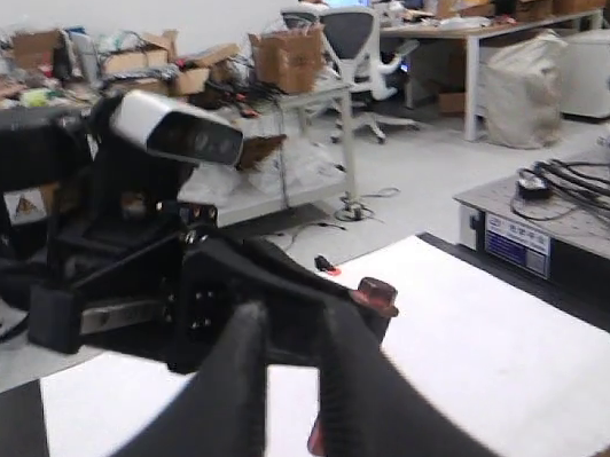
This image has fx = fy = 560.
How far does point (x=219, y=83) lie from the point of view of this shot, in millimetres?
2515 millimetres
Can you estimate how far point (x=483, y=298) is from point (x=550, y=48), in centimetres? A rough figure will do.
315 centimetres
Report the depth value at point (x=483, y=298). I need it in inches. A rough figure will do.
30 inches
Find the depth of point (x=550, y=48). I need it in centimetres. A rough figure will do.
338 centimetres
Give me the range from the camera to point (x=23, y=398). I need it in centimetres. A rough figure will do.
72 centimetres
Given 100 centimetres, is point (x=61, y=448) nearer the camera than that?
yes
